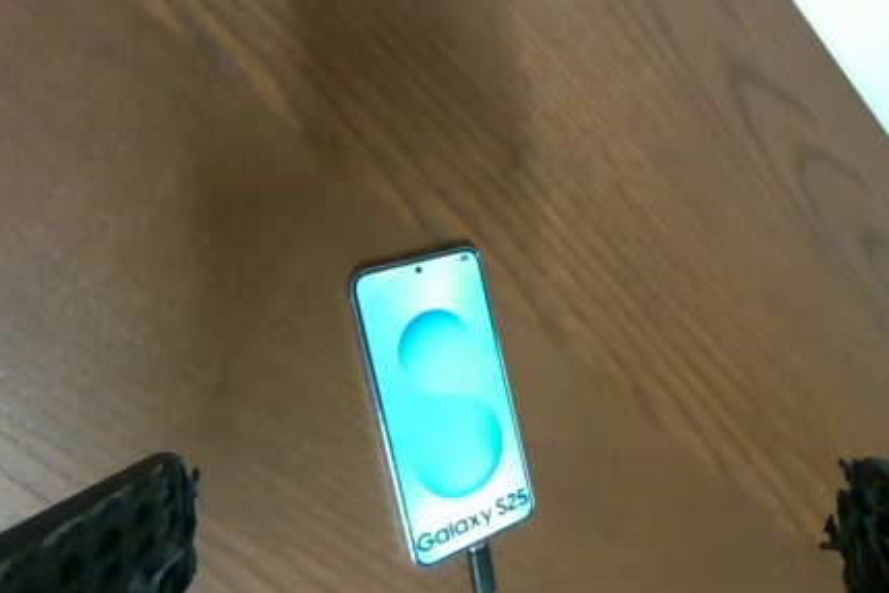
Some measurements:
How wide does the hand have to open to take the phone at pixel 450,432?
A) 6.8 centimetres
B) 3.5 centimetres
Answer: A)
